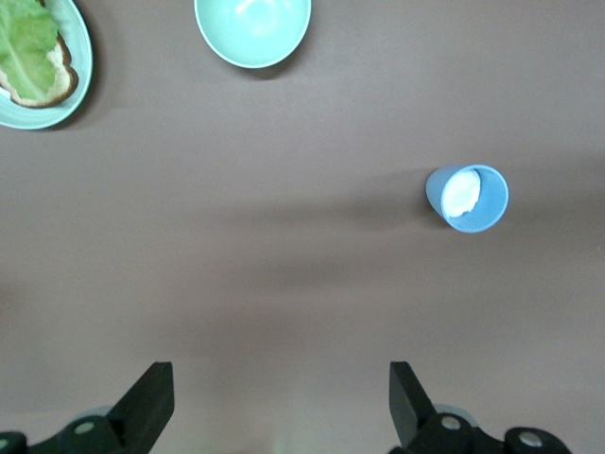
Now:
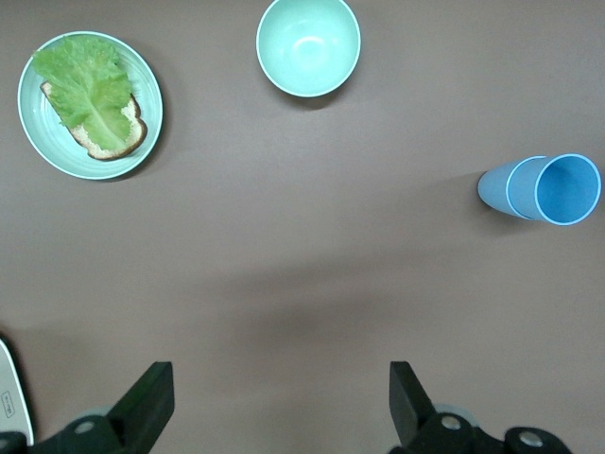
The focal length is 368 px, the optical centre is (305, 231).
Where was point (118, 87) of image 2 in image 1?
[42, 27]
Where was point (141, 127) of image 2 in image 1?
[69, 76]
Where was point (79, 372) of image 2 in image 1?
[8, 319]
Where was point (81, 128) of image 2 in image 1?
[1, 68]
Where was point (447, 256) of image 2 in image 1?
[385, 251]
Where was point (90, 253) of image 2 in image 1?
[17, 205]
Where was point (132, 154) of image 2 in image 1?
[61, 105]
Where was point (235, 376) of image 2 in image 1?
[163, 340]
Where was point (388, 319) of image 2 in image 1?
[318, 304]
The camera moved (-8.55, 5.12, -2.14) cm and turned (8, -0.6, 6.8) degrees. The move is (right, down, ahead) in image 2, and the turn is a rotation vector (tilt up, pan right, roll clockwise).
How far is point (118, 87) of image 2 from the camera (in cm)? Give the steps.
In image 1: (42, 27)
Lens distortion: small
Corrected for the turn = (42, 27) rotated by (-8, 0.6, -6.8) degrees = (45, 120)
Shift in x = 45 - 118 = -73 px
Pixels from centre = 45 - 305 = -260 px
Depth = (focal length * move right - pixels from centre * move ahead) / shift = (368 * (-8.55) - (-260) * (-2.14)) / (-73) = (-3146.4 - 556.4) / (-73) = -3702.8 / (-73) = 50.7 cm
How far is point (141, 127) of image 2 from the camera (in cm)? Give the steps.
In image 1: (69, 76)
Lens distortion: small
Corrected for the turn = (69, 76) rotated by (-8, 0.6, -6.8) degrees = (71, 161)
Shift in x = 71 - 141 = -70 px
Pixels from centre = 71 - 305 = -234 px
Depth = (focal length * move right - pixels from centre * move ahead) / shift = (368 * (-8.55) - (-234) * (-2.14)) / (-70) = (-3146.4 - 500.76) / (-70) = -3647.16 / (-70) = 52.1 cm
